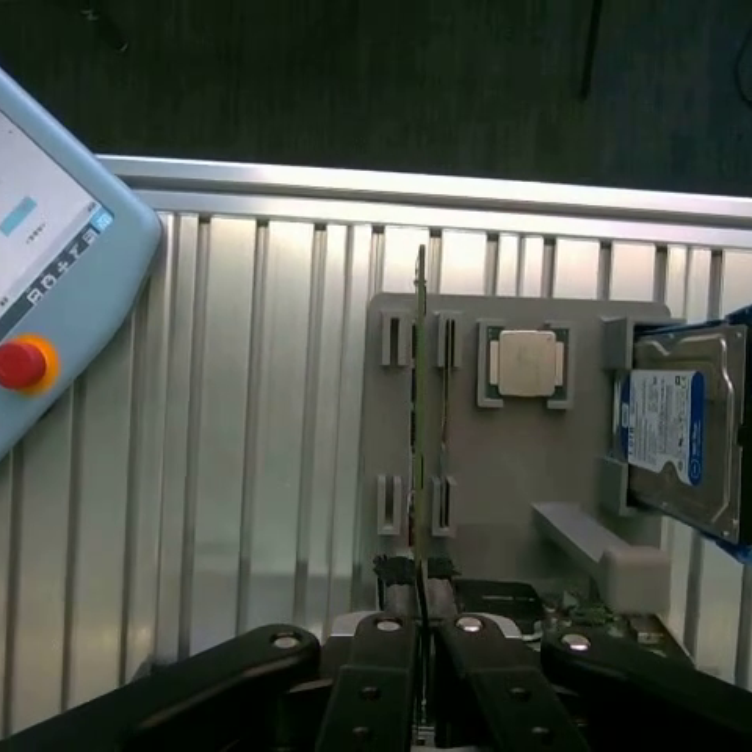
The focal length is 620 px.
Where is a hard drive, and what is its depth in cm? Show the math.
Position in the image: (708, 387)
Endpoints: (694, 526), (715, 322)
Size in the image = √((715 - 694)² + (526 - 322)²) = 205 px
True size ≈ 10.3 cm
Depth = focal length × true size / size in the image = 620 × 10.3 / 205 = 31.2 cm
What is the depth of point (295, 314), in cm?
42.6
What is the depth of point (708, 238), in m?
0.43
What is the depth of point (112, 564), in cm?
42.5
